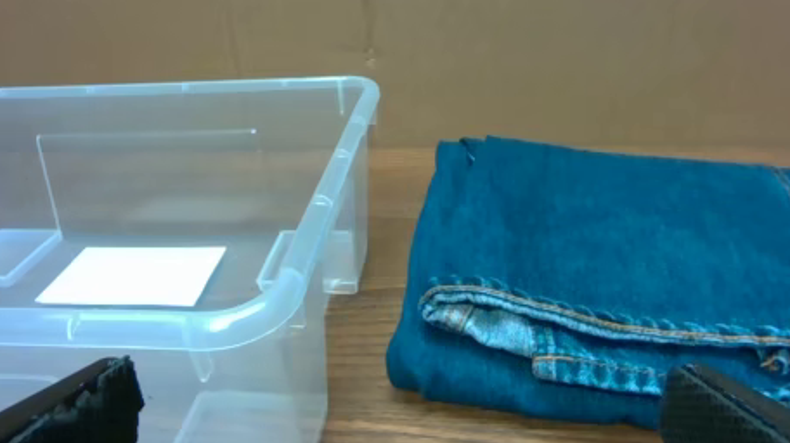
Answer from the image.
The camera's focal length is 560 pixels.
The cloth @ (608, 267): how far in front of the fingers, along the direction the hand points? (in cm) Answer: approx. 22 centimetres
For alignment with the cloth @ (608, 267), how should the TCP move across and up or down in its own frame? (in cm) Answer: right 13 centimetres and down 12 centimetres
